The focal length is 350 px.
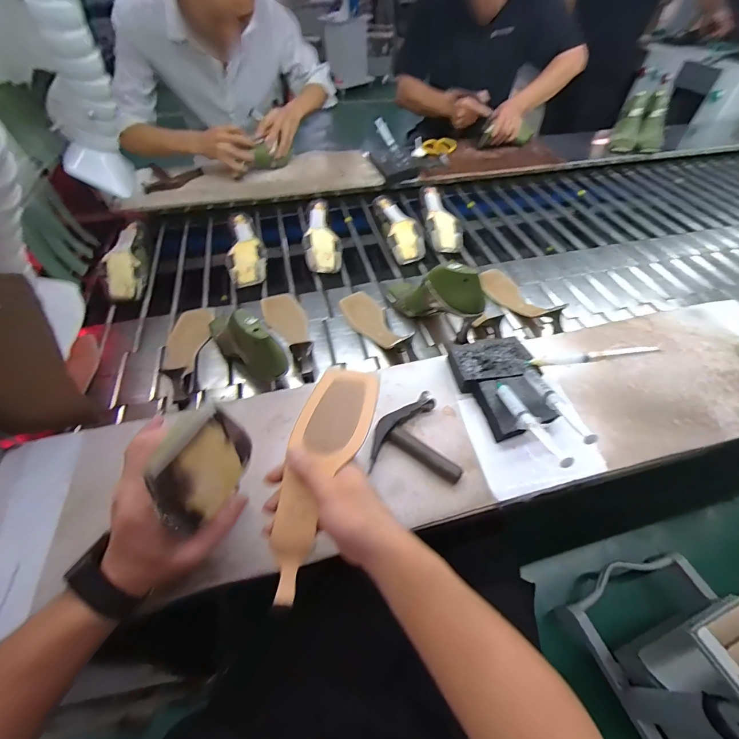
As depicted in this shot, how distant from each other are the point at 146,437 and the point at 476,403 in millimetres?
436

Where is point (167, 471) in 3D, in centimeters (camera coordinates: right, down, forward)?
(-13.6, 6.9, 23.5)

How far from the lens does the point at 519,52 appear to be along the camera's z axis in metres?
1.25

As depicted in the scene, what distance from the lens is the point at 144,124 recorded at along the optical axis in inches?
39.71

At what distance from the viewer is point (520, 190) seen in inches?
44.92

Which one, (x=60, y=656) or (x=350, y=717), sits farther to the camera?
(x=350, y=717)

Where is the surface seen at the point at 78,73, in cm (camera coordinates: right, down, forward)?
(-50.7, -51.6, 60.6)

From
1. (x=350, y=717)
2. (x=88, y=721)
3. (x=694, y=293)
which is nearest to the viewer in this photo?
(x=350, y=717)

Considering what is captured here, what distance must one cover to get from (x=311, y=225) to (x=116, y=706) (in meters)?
1.08

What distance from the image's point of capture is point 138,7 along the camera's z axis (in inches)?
33.39

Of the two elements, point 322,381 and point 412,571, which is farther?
point 322,381

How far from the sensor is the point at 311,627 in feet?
1.44

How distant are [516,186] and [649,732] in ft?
4.80

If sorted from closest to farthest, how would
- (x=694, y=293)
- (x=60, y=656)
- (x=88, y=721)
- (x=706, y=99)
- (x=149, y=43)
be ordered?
(x=60, y=656) → (x=88, y=721) → (x=694, y=293) → (x=149, y=43) → (x=706, y=99)

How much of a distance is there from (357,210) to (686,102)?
1712 mm

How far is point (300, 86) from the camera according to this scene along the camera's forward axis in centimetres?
115.2

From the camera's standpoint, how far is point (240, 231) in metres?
0.84

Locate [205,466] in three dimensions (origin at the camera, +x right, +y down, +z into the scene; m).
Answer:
(-0.125, 0.074, 0.265)

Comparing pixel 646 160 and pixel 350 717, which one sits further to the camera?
pixel 646 160

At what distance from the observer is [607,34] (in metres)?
1.62

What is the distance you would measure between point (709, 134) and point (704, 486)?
151.4cm

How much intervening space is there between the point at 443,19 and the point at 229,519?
170.5 centimetres

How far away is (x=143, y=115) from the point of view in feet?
3.25
